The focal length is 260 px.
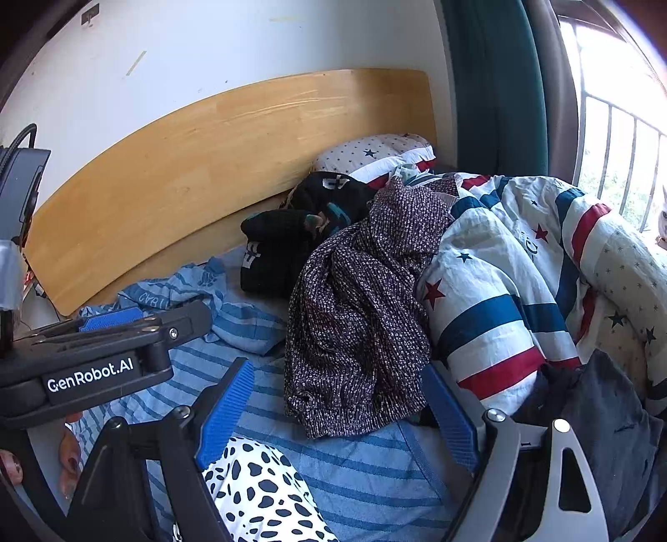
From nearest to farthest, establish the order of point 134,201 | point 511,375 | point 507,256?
point 511,375 < point 507,256 < point 134,201

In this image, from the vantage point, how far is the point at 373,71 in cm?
64.2

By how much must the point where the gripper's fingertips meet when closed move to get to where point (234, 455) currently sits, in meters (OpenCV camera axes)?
(-0.107, 0.145, 0.084)

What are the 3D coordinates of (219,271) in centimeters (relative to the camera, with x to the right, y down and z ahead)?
(-31.5, -3.9, 65.0)

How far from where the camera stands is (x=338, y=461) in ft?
0.977

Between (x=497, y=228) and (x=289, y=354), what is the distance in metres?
0.409

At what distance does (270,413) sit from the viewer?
0.373 meters

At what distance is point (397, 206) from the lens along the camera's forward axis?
1.276 feet

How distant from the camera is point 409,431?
0.312 metres

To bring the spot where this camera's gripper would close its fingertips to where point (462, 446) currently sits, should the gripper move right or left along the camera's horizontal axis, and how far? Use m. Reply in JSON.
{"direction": "right", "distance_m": 0.044}

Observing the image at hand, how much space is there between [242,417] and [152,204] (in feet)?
1.925

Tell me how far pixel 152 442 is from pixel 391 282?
1.118 ft

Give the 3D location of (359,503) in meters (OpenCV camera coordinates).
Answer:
(0.034, 0.290, 0.248)

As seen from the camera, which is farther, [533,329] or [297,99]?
[297,99]

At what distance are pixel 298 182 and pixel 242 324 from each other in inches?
18.35

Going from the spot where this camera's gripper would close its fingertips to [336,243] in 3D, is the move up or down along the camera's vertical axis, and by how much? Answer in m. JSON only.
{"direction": "up", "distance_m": 0.105}

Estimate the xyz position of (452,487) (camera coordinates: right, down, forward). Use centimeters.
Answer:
(15.9, 27.1, 23.6)

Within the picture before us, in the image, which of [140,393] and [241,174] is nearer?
[140,393]

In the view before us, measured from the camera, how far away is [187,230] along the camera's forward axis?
641 mm

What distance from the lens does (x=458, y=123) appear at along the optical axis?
2.543 feet

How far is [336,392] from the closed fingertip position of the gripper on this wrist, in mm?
217

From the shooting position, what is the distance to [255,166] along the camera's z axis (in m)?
0.652

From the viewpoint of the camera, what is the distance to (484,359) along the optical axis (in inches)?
10.89

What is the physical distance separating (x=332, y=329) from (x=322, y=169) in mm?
450

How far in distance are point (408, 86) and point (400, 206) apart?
2.394 ft

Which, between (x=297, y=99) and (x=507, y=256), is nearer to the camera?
(x=507, y=256)

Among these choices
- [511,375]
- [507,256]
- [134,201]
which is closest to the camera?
[511,375]
